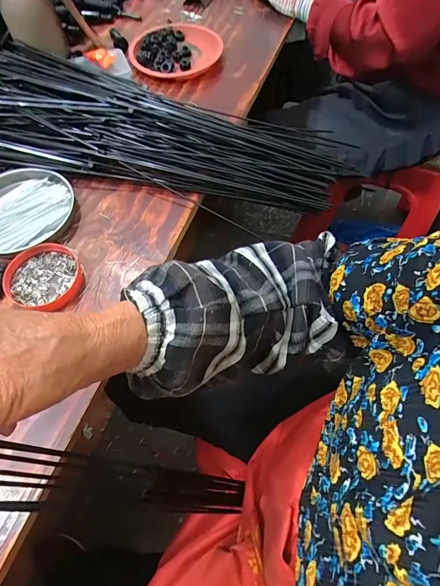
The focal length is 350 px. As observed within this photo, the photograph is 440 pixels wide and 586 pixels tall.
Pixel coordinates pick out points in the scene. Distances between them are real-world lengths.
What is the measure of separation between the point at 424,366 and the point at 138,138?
16.93 inches

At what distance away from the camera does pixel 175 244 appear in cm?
43.1

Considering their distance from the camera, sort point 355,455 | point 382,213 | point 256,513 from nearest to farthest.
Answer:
point 355,455 < point 256,513 < point 382,213

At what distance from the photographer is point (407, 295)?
223 mm

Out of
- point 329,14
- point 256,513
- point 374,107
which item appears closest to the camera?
point 256,513

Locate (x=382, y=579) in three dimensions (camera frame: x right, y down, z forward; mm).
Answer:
(90, 158, 193)

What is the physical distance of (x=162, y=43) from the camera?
598mm

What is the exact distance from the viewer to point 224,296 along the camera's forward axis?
0.747ft

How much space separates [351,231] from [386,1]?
36.73 inches

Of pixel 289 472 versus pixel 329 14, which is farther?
pixel 329 14

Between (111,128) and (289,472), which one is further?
(111,128)

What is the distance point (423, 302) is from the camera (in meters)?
0.209

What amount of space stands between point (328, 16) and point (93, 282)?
63.1 cm

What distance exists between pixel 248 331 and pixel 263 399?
0.656 ft

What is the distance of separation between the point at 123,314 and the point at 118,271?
204mm

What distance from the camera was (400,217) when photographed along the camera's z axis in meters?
1.524

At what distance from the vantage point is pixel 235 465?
542mm

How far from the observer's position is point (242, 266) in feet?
0.947

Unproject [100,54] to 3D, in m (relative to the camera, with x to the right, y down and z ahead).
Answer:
(-0.187, -0.374, 0.546)

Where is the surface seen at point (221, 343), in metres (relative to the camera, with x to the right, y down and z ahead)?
(0.001, 0.033, 0.230)

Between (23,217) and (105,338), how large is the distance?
1.060ft

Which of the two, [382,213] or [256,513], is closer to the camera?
[256,513]

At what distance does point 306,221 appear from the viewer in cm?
132.5
